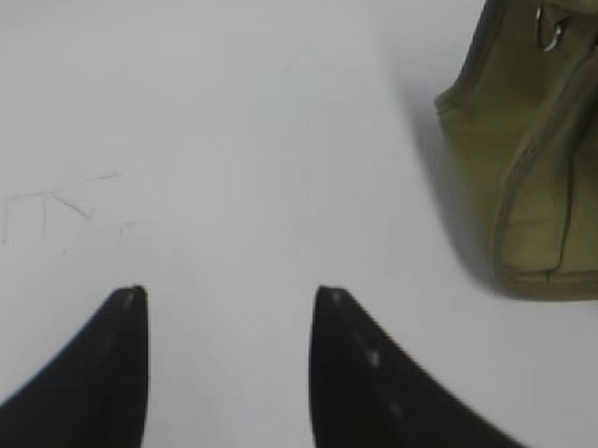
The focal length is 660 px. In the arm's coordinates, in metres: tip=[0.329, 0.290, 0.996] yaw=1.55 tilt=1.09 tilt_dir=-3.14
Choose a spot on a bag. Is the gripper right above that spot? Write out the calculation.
Bag: pixel (542, 115)
Going straight down, the gripper lands: below the picture
Gap right in the picture ≈ 0.148 m
Gap up in the picture ≈ 0.178 m
Picture right, in the arm's axes = (cos(yaw), sin(yaw)) = (cos(1.55), sin(1.55)) = (0.021, 1.000)
Picture up, in the arm's axes = (-sin(yaw), cos(yaw)) = (-1.000, 0.021)
Move = gap right * picture right + gap up * picture up = 0.148 * (0.021, 1.000) + 0.178 * (-1.000, 0.021) = (-0.175, 0.152) m
New position = tip + move = (0.329, 0.290) + (-0.175, 0.152) = (0.154, 0.442) m
Distance to move = sqrt((-0.175)^2 + 0.152^2) = 0.232 m
Lined up (within 0.02 m)? 0.232 >= 0.02, so no
